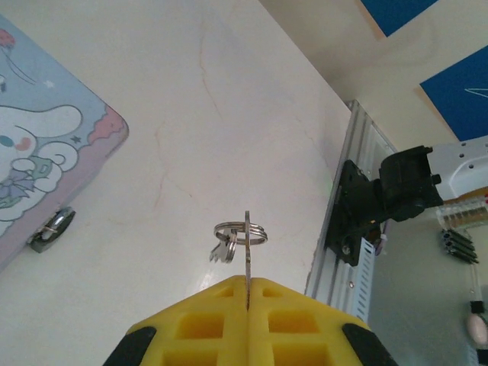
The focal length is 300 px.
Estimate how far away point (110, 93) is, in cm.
30.9
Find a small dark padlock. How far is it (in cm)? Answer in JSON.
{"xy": [53, 227], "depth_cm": 19.6}
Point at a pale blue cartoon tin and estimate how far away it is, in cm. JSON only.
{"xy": [46, 146], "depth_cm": 18.4}
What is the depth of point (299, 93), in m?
0.556
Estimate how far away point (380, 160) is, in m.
0.676
